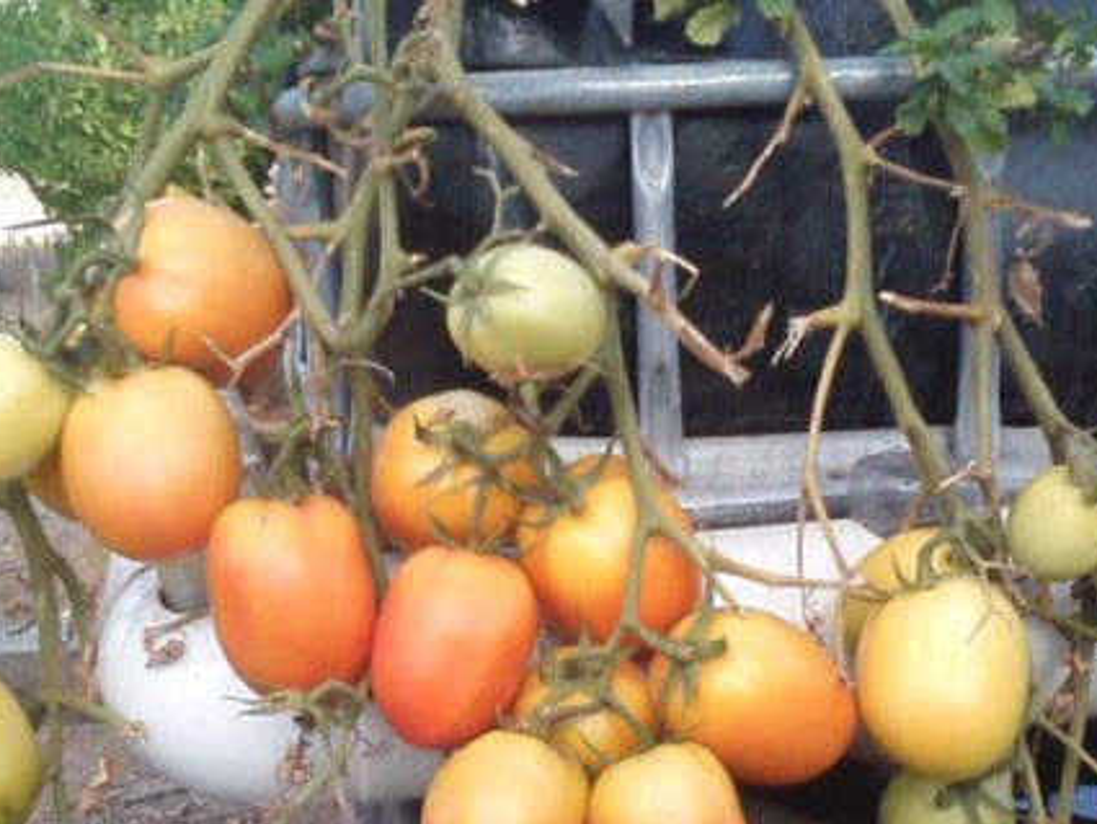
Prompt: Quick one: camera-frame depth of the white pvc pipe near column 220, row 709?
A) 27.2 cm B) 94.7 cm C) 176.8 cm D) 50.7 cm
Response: B

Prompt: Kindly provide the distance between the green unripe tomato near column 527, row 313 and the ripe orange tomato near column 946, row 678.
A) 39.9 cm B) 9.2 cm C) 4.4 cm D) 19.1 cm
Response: D

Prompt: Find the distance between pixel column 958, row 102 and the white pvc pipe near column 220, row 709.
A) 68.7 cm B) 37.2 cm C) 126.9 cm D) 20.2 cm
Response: B

